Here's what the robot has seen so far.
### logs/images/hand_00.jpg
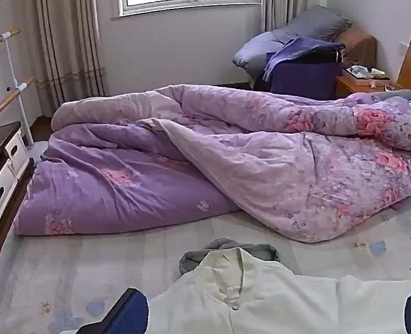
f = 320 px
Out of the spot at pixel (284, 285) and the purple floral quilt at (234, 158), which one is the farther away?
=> the purple floral quilt at (234, 158)
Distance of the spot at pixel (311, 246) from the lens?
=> 92cm
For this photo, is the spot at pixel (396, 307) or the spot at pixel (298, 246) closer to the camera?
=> the spot at pixel (396, 307)
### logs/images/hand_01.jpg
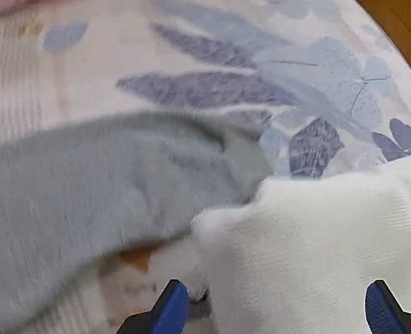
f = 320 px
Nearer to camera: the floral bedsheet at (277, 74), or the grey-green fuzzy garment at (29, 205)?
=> the grey-green fuzzy garment
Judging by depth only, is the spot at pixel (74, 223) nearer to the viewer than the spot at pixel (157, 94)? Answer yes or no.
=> yes
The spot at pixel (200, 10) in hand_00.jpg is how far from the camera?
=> 304cm
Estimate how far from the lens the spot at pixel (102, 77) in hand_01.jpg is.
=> 40cm
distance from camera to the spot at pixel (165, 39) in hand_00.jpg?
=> 314cm
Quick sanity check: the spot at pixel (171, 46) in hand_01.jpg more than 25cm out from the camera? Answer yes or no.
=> yes
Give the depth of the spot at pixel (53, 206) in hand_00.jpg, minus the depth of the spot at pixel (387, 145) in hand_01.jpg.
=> 53cm
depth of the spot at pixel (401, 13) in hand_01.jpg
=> 70cm
